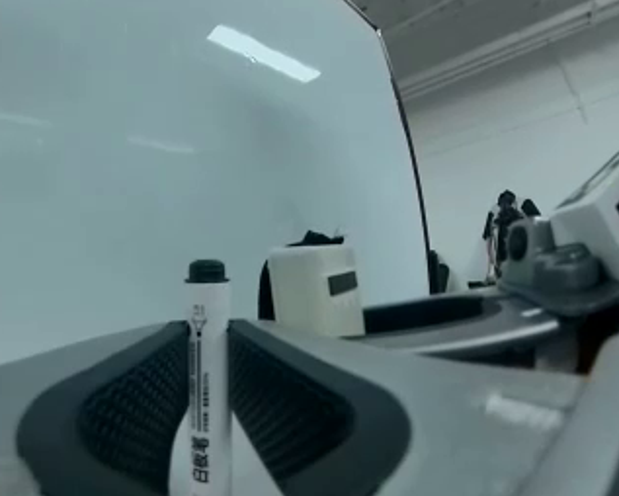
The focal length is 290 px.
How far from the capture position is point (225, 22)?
0.25 meters

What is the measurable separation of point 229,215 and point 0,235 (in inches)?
6.83

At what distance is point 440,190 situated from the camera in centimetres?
277.4

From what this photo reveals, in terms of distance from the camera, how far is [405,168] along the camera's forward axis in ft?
2.00

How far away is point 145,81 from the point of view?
0.18 metres

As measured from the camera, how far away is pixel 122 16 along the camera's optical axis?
0.16 m

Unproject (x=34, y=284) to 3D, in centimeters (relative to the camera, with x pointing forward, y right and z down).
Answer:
(12.4, -15.2, 3.2)

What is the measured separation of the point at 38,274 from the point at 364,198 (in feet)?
1.33

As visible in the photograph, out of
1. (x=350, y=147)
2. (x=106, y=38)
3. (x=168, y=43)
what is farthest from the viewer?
(x=350, y=147)

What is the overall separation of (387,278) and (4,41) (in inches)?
21.15

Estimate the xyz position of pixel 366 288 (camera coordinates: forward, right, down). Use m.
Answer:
(0.431, 0.076, 0.054)

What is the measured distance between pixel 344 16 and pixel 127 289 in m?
0.62

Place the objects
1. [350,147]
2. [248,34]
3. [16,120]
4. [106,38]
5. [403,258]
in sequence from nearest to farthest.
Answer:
[16,120]
[106,38]
[248,34]
[350,147]
[403,258]

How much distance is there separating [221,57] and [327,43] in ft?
0.83

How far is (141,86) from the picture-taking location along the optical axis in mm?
176

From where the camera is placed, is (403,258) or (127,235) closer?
(127,235)

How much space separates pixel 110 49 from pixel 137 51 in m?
0.03

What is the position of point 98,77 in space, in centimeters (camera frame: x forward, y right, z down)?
(14.7, -14.4, -11.9)

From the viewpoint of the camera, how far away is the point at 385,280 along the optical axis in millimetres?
485

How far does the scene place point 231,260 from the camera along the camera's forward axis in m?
0.25

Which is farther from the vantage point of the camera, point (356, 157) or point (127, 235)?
point (356, 157)

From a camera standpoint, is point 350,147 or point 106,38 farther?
point 350,147

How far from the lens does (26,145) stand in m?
0.11
